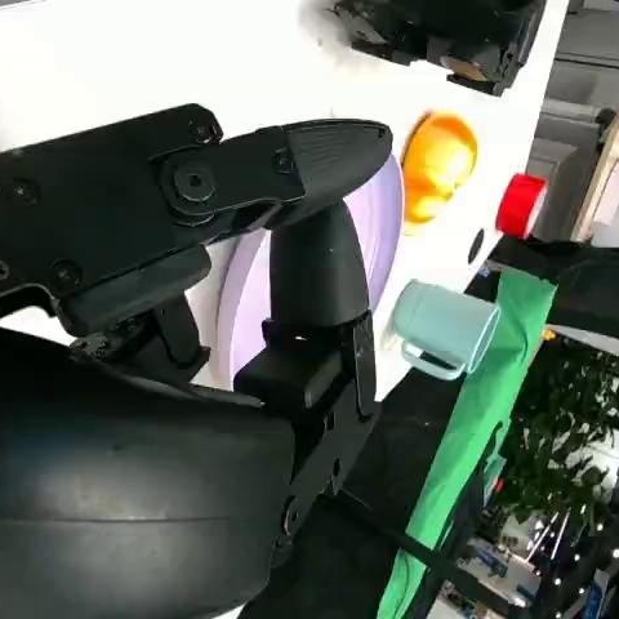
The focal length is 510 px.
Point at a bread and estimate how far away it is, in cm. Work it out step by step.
Pixel: (437, 161)
Edges: (439, 111), (439, 212)
Apparent size = 212 - 111 = 101 px
Actual size ≈ 8.1 cm
Depth = focal length * actual size / apparent size = 510 * 8.1 / 101 = 40.9 cm
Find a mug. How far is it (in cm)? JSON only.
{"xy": [442, 330], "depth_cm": 52.9}
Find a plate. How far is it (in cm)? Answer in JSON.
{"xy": [386, 250], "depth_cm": 40.6}
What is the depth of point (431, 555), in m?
0.80
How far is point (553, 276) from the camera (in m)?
1.44
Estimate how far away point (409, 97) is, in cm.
38.3
